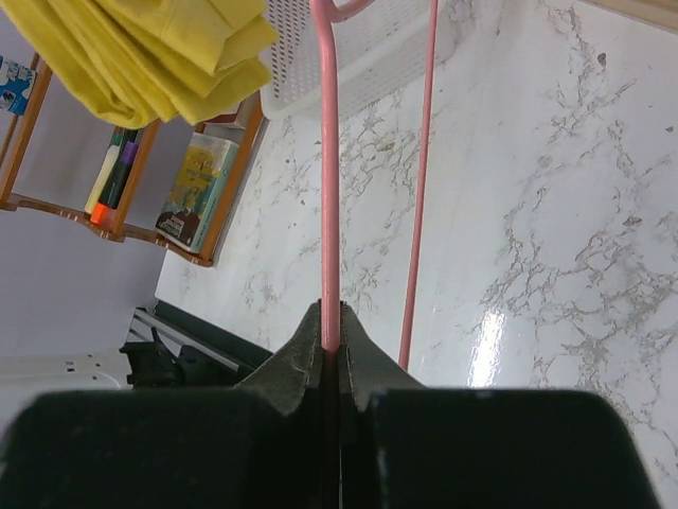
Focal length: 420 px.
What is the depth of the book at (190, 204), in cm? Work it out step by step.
Real size ~ 19.5 cm
Opposite edges: (175, 242), (217, 138)
Size in the image = sqrt((217 - 175)**2 + (242 - 138)**2) = 112 px
Depth = focal length * real size / size in the image = 420 * 19.5 / 112 = 73.1 cm
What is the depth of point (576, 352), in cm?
35.2
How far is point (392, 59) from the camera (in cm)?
46.2
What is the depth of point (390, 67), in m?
0.477
